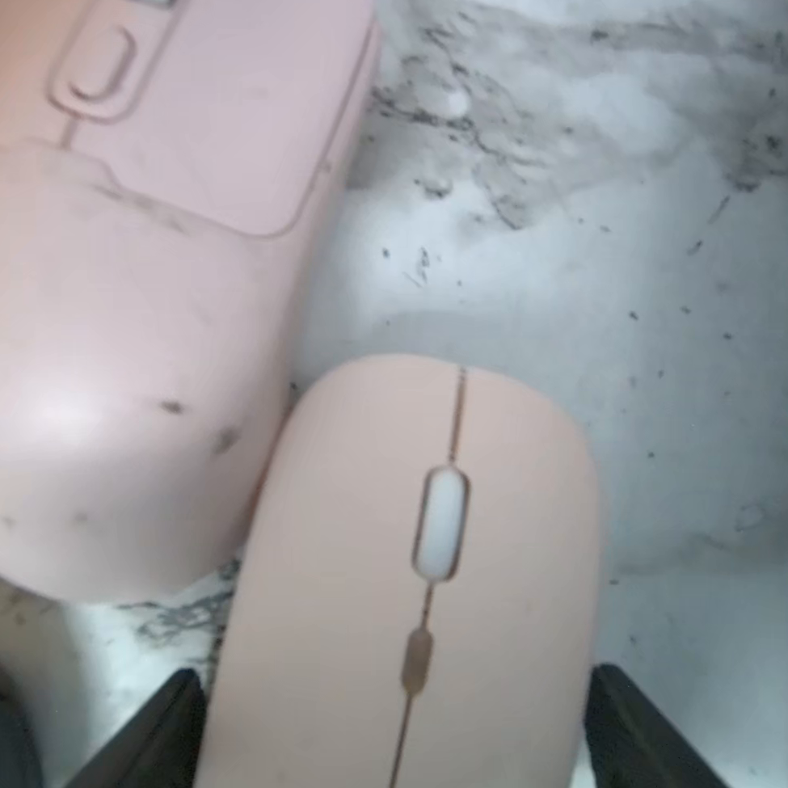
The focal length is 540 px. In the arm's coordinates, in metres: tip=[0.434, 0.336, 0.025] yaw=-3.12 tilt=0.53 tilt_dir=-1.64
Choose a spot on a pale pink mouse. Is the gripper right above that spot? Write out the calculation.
Pale pink mouse: at (404, 597)
Going straight down, the gripper lands at: (409, 709)
Error right in the image ~ -0.002 m
Error up in the image ~ 0.024 m
Image right, in the arm's axes = (cos(yaw), sin(yaw)) = (cos(-3.12), sin(-3.12)) = (-1.000, -0.022)
Image up, in the arm's axes = (-sin(yaw), cos(yaw)) = (0.022, -1.000)
Move = error right * image right + error up * image up = -0.002 * (-1.000, -0.022) + 0.024 * (0.022, -1.000) = (0.003, -0.024) m
Target = tip + move = (0.434, 0.336) + (0.003, -0.024) = (0.437, 0.312) m
Distance to move = sqrt(0.003**2 + (-0.024)**2) = 0.024 m
Lined up (within 0.02 m)? 0.024 >= 0.02, so no
